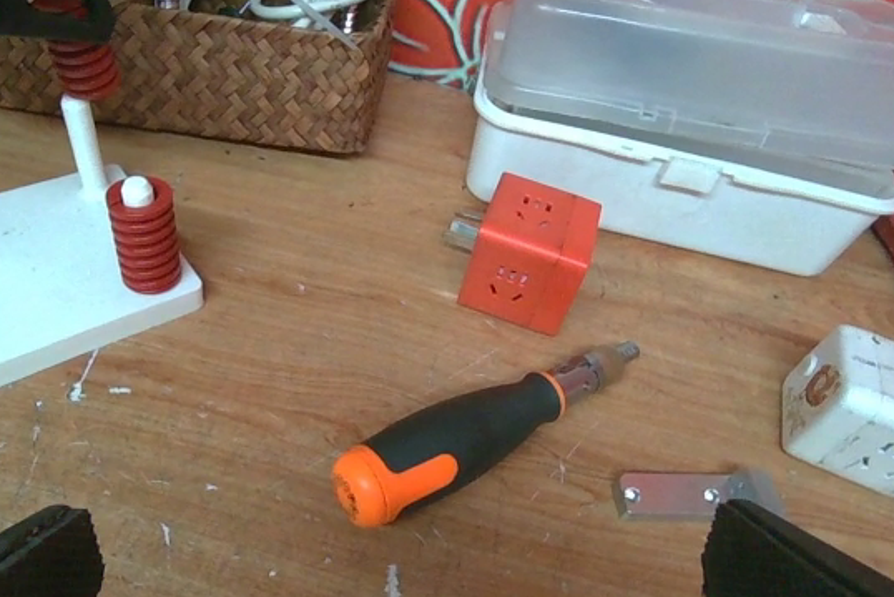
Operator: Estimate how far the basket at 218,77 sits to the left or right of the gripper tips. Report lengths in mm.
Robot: 117 mm left
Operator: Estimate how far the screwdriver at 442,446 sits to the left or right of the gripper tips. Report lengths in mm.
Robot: 16 mm right
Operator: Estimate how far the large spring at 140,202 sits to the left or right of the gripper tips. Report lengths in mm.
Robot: 121 mm left
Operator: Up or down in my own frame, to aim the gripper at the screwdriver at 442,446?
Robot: down
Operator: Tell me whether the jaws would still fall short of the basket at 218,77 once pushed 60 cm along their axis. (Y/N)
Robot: N
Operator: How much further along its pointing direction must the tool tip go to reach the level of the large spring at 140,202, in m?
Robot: 0.210 m
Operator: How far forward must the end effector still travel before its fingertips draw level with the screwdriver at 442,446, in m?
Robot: 0.143 m
